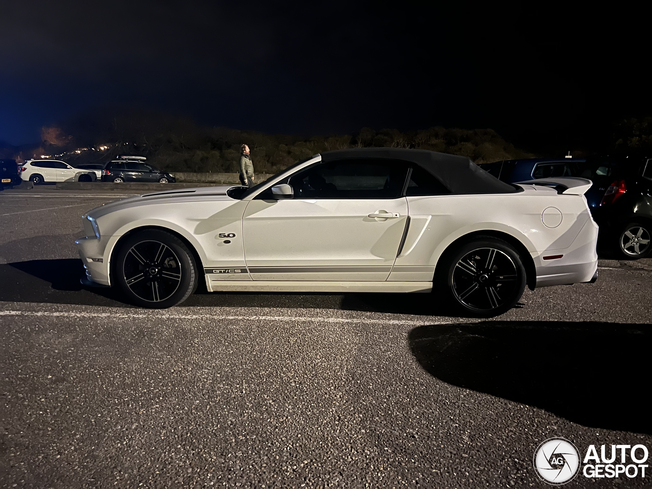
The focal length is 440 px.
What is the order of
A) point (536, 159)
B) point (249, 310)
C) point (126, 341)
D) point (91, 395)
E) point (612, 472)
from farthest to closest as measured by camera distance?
point (536, 159) > point (249, 310) > point (126, 341) > point (91, 395) > point (612, 472)

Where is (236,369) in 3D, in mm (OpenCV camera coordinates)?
(-587, 817, 2863)

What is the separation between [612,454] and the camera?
6.75ft

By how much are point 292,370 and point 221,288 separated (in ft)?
4.77

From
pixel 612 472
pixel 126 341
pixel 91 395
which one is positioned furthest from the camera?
pixel 126 341

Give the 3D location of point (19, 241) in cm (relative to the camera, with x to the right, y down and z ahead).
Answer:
(-516, -6, 735)

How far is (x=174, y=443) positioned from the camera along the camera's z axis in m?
2.08

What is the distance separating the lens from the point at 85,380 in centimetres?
270

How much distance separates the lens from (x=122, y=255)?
3.99 meters

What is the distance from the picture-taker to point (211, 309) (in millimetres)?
4055

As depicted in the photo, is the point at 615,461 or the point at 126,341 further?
the point at 126,341

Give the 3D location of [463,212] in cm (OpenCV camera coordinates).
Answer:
(119, -28, 380)

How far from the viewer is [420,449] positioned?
2.06 m

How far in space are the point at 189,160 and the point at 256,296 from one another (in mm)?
44431

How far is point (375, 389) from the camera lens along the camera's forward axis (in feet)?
8.63

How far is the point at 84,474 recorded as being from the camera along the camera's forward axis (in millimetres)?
1868

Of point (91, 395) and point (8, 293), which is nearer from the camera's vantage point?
point (91, 395)

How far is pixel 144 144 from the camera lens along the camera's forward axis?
5694 centimetres

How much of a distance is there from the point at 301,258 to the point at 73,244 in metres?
4.97

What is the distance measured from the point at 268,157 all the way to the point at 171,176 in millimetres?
24103

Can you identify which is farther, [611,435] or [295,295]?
[295,295]

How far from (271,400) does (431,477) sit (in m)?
0.98

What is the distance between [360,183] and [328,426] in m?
2.77
